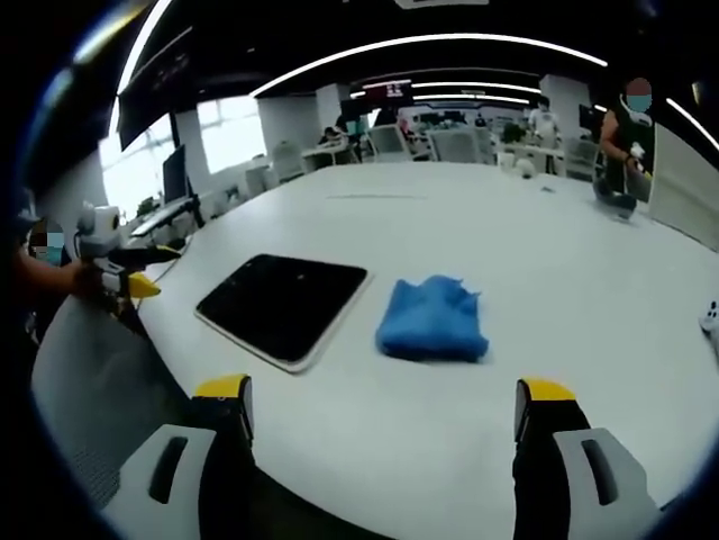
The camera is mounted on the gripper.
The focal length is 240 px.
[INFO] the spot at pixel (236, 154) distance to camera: 4.11 m
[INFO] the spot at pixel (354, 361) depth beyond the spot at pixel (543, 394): 0.12 m
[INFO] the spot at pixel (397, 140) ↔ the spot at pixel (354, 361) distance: 2.19 m
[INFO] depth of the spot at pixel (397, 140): 1.93 m
